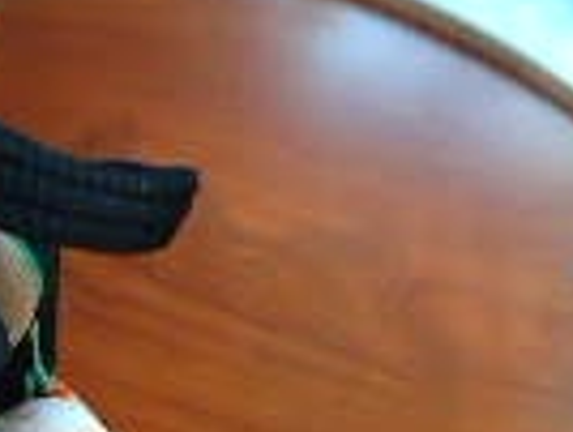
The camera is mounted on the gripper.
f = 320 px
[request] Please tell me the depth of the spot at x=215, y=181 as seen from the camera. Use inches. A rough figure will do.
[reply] Around 5 inches.
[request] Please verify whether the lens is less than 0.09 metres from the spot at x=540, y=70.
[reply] No
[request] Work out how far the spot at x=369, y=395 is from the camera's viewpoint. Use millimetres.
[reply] I'd say 110 millimetres.
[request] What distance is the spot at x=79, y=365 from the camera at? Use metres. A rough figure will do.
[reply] The depth is 0.10 metres.
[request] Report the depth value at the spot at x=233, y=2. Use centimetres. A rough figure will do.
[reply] Its depth is about 15 centimetres.
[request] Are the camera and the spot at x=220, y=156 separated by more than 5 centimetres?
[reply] Yes
